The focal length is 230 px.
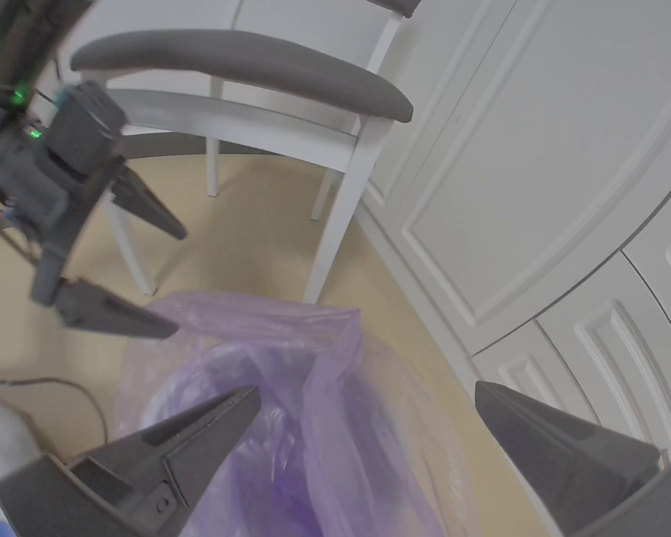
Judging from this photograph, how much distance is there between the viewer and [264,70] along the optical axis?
0.490 ft

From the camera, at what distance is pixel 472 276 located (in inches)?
16.93

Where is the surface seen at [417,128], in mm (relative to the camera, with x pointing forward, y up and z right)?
(491, 336, 189)

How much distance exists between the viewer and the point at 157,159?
0.721 m

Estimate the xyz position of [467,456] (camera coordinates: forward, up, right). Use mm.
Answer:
(372, -409, 274)

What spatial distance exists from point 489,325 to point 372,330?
260mm

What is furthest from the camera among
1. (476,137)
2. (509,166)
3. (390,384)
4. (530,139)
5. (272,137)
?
(390,384)

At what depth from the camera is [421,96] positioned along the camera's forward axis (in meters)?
0.457

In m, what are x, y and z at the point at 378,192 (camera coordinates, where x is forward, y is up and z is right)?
(0.660, 0.221, 0.122)

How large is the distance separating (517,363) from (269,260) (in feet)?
1.944

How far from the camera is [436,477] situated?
0.335m

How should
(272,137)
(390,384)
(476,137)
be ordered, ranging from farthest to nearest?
(390,384)
(476,137)
(272,137)

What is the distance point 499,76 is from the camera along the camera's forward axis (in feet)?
0.952

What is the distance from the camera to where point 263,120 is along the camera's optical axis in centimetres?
19.7

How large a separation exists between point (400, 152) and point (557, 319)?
515mm

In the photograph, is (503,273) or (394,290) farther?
(394,290)

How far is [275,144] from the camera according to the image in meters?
0.215

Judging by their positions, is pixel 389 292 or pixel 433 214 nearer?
pixel 433 214

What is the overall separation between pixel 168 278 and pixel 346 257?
45.2 centimetres

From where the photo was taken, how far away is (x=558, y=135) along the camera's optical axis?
23.7cm

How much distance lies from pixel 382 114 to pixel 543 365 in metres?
0.470

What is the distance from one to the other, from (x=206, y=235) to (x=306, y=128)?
47.1 centimetres

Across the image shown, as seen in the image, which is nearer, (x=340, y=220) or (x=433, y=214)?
(x=340, y=220)
